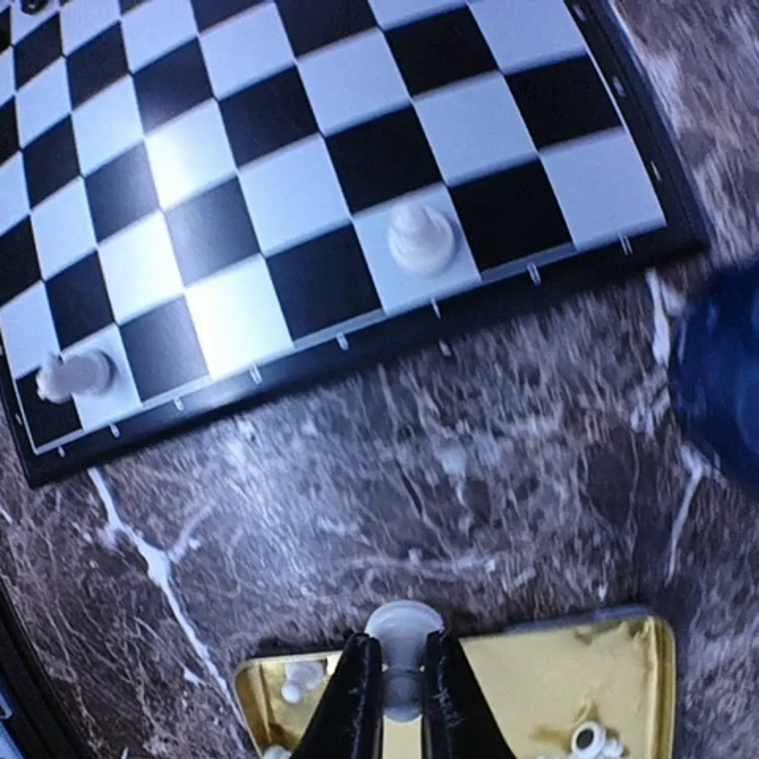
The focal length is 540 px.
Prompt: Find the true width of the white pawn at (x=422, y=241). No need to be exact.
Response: 2 cm

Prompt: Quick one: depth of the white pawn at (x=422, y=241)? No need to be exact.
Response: 16 cm

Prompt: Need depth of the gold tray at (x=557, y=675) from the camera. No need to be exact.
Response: 19 cm

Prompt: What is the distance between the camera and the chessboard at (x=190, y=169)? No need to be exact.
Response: 17 cm

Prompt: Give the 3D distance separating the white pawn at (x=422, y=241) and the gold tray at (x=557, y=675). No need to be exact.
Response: 17 cm

